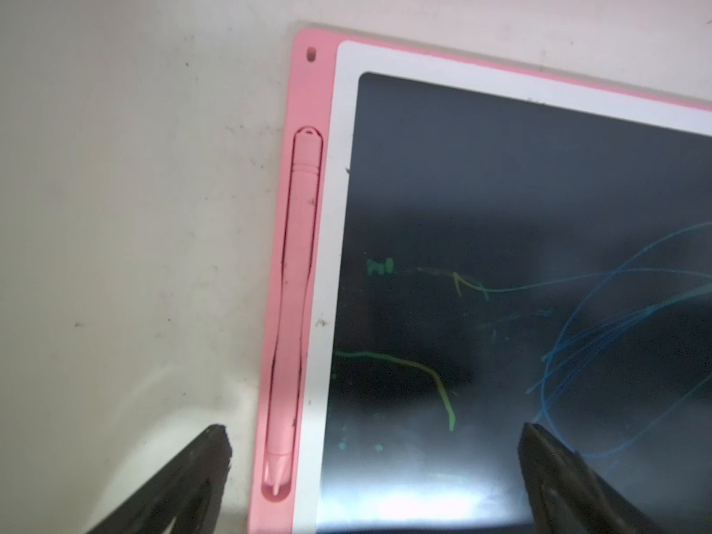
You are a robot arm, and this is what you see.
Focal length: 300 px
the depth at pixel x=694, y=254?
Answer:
109 millimetres.
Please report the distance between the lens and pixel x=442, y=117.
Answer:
102 millimetres.
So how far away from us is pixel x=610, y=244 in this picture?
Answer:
107 millimetres.
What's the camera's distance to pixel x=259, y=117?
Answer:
105 millimetres.
